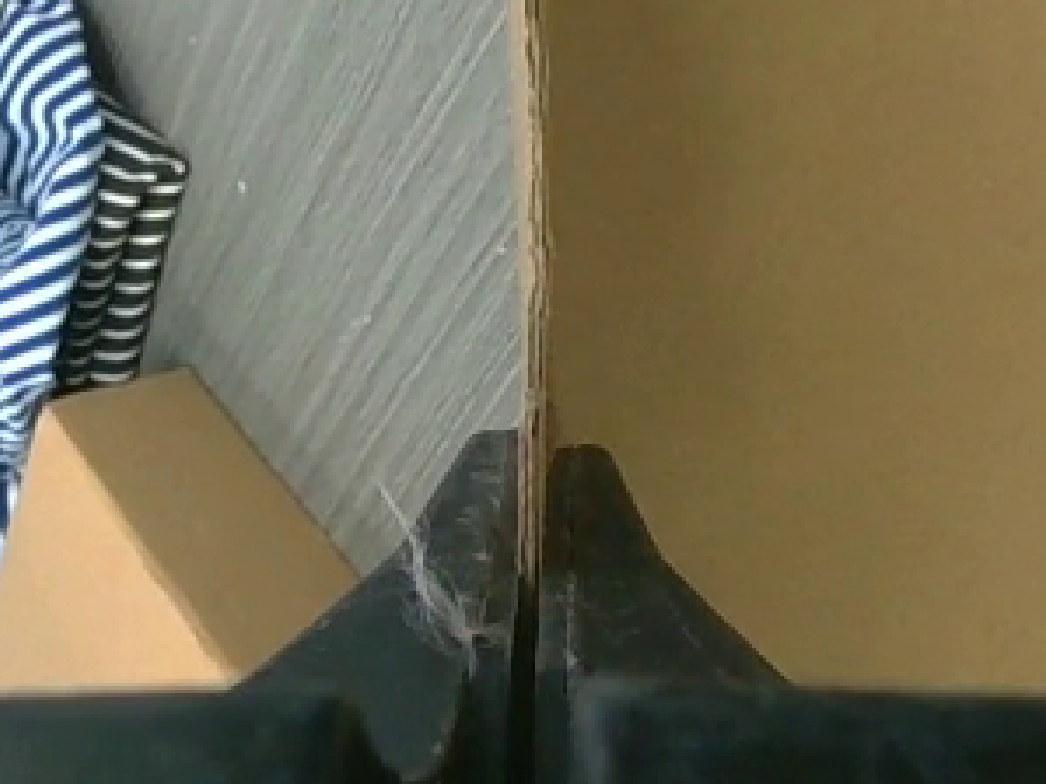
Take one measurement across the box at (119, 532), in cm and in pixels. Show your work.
Actual size ≈ 11.3 cm
Edge pixels: (12, 532), (320, 532)
Apparent size = 320 - 12 = 308 px
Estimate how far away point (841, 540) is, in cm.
18.9
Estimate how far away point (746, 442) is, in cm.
18.1
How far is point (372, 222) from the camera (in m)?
0.43
